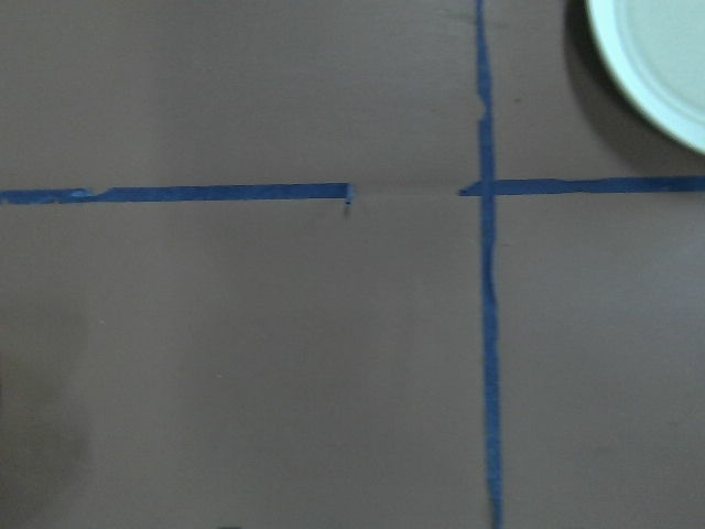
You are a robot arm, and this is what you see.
What is the distance between the spot at pixel column 314, row 215 and the spot at pixel column 418, row 141, measured point to point in cm? Digits only.
=> 8.5
Please determine how far apart the spot at pixel column 201, row 81 and the spot at pixel column 390, row 389 are. [cm] Digits only.
=> 24.8
Would you say the spot at pixel column 198, row 212 lies more than 60 centimeters from where the camera is? (yes/no)
=> No
Depth of the spot at pixel column 201, row 81 from the viewer in cm? Digits only.
=> 35.2
What depth would a depth sensor at the camera report for the spot at pixel column 418, row 141 in cm? Digits only.
=> 34.2
